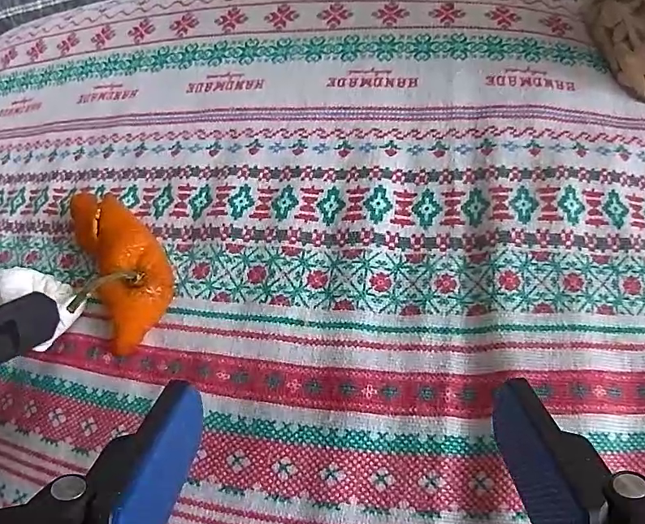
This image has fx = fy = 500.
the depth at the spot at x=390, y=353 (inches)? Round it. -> 6
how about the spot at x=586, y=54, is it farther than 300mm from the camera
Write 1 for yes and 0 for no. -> 0
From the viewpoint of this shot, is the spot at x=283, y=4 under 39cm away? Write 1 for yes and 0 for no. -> 1
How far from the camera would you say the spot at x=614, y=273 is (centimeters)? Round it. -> 15
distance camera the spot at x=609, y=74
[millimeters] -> 198
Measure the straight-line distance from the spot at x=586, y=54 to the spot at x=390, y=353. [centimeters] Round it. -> 18
